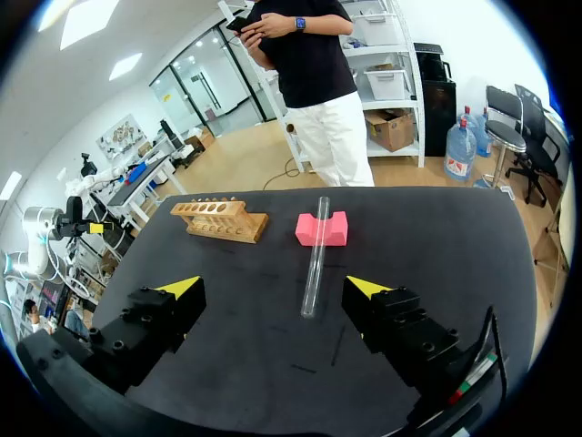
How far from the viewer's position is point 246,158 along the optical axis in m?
2.58

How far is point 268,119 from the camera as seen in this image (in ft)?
11.44

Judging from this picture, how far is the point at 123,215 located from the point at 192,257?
3204 mm

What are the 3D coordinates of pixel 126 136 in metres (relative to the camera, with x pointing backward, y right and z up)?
(-2.968, -3.334, 1.663)

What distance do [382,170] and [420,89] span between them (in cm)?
77.1

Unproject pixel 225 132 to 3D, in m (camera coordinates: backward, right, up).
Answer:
(-4.067, -1.237, 1.842)

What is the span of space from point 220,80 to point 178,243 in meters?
4.36

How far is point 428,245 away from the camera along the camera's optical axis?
23.1 cm

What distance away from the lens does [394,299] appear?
6.5 centimetres

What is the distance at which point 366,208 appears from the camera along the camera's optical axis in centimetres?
33.2

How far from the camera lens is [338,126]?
0.72 m

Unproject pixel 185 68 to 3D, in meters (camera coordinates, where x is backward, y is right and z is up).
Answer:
(-3.050, -2.108, 3.235)

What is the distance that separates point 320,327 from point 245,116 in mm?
4553

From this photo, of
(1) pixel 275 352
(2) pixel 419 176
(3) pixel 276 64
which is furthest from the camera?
(2) pixel 419 176

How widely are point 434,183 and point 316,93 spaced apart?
1.18 metres

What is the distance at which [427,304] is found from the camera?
0.18m

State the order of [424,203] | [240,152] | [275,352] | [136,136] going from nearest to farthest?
1. [275,352]
2. [424,203]
3. [240,152]
4. [136,136]

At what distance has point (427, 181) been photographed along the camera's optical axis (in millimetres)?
1162

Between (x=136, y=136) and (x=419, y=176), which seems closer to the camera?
(x=419, y=176)

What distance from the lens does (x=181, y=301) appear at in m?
0.08

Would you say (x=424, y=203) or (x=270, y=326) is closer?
(x=270, y=326)

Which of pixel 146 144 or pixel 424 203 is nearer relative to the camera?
pixel 424 203

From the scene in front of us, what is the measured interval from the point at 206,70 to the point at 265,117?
73.47 inches
